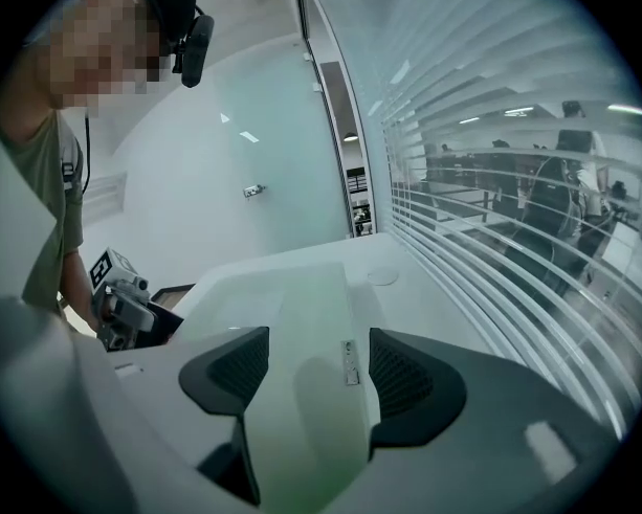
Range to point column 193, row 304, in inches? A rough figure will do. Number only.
13
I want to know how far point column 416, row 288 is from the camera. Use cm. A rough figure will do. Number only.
24
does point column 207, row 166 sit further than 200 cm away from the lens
No.
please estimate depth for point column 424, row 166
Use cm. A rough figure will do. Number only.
24
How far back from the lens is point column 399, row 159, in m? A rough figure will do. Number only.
0.31
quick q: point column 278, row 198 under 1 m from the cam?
No.
